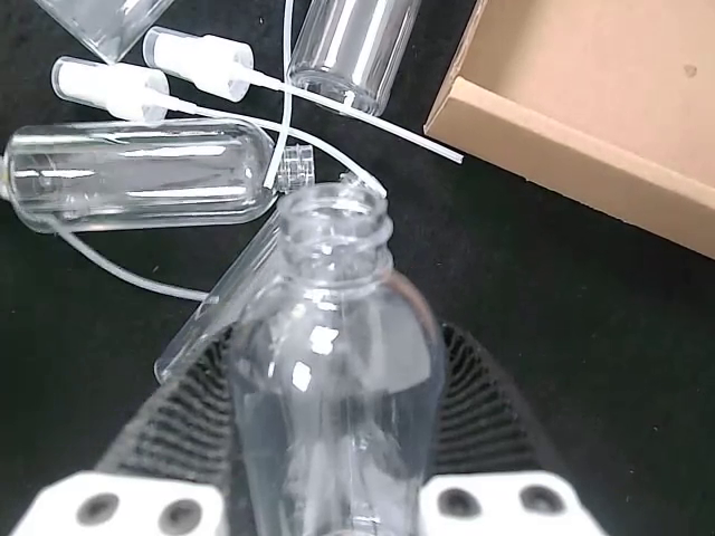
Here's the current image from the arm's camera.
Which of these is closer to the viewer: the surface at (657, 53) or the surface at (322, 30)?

The surface at (322, 30).

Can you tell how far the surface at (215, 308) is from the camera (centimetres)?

21.3 centimetres.

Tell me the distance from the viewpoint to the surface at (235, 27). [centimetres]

22.3 centimetres.

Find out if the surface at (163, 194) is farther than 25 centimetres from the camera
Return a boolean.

False

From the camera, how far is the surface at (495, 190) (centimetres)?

22.5 centimetres.

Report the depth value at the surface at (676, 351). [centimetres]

22.6 centimetres.

